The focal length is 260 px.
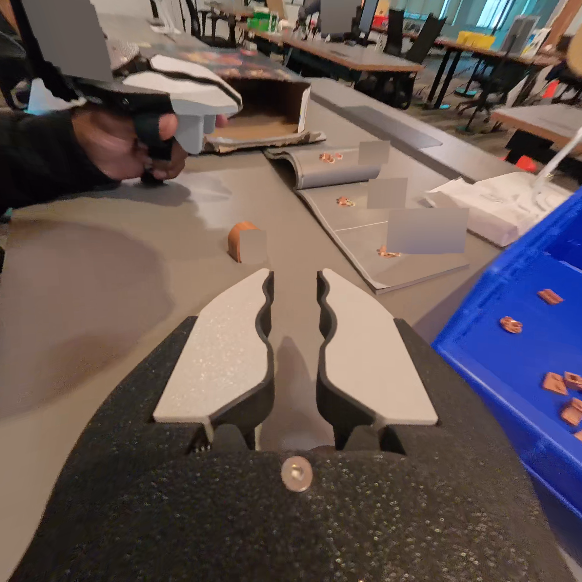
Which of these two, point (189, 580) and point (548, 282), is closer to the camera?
point (189, 580)

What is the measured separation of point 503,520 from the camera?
0.153 feet

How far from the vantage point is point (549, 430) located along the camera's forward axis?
0.125 m

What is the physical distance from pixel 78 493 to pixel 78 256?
0.257 m

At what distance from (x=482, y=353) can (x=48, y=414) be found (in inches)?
11.83

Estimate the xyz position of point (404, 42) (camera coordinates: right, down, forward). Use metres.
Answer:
(2.157, -4.716, 4.955)

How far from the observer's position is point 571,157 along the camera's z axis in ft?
4.019

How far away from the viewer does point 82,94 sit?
0.759 feet

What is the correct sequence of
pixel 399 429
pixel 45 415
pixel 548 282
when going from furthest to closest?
pixel 548 282, pixel 45 415, pixel 399 429

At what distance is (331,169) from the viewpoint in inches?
13.55

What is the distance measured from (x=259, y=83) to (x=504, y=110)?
4.861 ft

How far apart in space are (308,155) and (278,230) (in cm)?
12.2

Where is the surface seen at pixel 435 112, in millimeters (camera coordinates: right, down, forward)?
(2224, -2738, 4001)

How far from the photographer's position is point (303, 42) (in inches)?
97.27

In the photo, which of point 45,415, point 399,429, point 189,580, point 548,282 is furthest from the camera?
point 548,282

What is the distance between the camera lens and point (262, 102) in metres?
0.592

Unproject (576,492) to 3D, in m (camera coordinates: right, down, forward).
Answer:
(0.134, 0.094, 0.120)

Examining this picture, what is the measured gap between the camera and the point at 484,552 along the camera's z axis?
0.133ft

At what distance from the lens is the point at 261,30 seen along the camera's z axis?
2.982 m

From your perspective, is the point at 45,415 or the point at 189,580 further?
the point at 45,415

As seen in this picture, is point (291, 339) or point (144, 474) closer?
point (144, 474)

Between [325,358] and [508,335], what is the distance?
0.228 metres

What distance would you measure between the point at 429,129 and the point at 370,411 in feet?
2.376
